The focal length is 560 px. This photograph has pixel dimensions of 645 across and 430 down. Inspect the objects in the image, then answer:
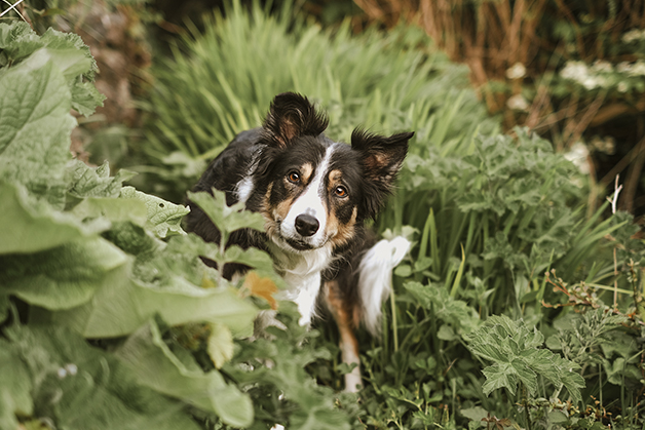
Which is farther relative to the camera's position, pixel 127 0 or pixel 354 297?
pixel 127 0

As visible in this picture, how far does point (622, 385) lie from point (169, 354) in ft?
6.16

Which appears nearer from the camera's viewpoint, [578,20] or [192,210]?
[192,210]

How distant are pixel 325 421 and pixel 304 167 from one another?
4.15ft

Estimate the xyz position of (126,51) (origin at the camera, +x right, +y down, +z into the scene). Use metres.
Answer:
(-1.81, -1.51, 4.98)

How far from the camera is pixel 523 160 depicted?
2.66 meters

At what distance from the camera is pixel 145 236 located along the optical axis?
145cm

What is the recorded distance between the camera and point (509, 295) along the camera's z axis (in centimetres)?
272

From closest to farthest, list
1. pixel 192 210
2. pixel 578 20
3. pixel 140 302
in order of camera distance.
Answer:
1. pixel 140 302
2. pixel 192 210
3. pixel 578 20

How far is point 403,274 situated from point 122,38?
11.9 ft

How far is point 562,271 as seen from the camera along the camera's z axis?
2839 millimetres

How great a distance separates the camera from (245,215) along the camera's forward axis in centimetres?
141

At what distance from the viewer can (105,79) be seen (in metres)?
4.61

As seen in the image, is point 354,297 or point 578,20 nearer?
point 354,297

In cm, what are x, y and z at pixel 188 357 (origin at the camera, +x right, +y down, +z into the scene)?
(-31, 33, 128)

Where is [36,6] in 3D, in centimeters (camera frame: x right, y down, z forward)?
(-129, -94, 240)

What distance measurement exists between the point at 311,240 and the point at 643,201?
3.80 m

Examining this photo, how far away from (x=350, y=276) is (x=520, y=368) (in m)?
1.02

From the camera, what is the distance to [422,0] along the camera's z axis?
5250 millimetres

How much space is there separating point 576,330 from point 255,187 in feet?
4.58

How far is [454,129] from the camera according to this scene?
12.6 ft

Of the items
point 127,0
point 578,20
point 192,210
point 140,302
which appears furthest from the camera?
point 578,20

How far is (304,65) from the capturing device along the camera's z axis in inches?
153
